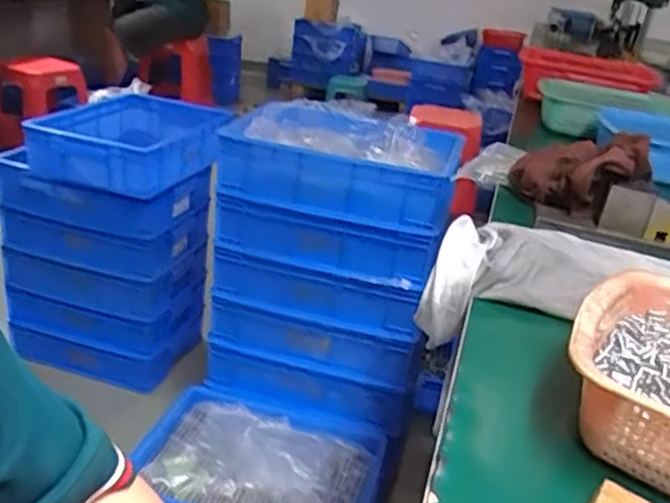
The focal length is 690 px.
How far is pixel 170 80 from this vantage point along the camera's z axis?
9.263ft

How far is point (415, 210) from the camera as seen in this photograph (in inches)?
41.11

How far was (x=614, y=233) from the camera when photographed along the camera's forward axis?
2.625ft

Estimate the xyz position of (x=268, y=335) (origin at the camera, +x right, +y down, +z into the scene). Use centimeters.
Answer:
(-11.9, 15.1, 123.8)

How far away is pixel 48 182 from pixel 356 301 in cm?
65.7

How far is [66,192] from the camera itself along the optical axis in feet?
4.445

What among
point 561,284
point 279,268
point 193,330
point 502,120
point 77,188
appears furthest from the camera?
point 502,120

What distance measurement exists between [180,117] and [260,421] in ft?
2.289

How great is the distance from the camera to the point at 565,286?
2.058ft

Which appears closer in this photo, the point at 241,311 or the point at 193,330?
the point at 241,311

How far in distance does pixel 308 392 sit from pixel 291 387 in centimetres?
3.3

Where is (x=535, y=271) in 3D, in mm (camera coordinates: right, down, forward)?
(184, 19, 630)

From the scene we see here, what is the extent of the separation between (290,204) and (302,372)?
0.339 metres

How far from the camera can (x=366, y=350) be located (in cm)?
119.6

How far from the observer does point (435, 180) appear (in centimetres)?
102.0

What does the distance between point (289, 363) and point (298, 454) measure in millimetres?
188

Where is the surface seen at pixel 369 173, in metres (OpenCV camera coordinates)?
(0.052, -0.120, 1.047)

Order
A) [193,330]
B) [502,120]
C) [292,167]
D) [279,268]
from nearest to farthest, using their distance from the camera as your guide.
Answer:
[292,167] < [279,268] < [193,330] < [502,120]

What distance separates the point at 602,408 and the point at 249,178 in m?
0.773

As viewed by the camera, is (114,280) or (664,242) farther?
(114,280)

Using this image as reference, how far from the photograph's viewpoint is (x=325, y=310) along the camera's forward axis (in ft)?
3.907

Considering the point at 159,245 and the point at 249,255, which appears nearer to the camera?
the point at 249,255

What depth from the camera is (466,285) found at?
0.629 metres
